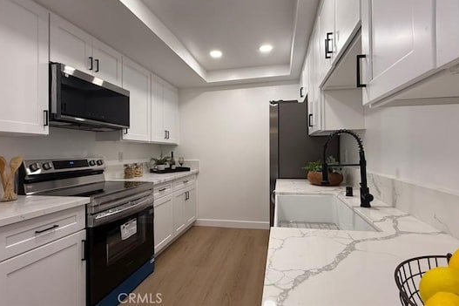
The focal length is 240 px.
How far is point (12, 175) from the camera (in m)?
1.497
